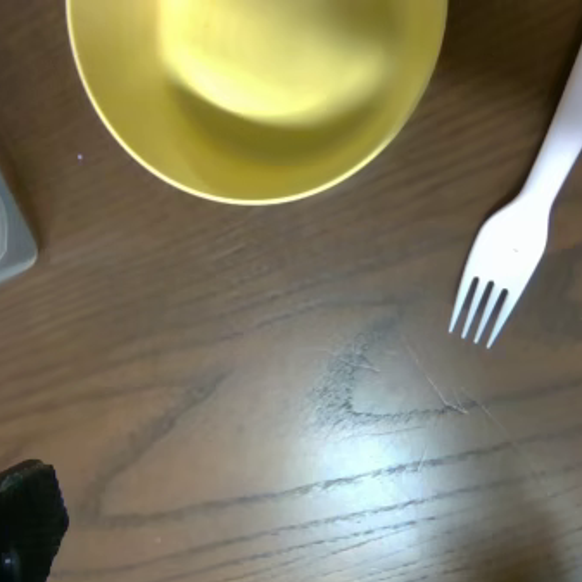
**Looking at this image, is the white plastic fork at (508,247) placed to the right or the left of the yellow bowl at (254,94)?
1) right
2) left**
1

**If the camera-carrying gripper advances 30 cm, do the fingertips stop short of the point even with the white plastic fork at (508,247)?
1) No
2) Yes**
1

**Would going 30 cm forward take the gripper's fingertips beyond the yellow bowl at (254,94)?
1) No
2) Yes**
2

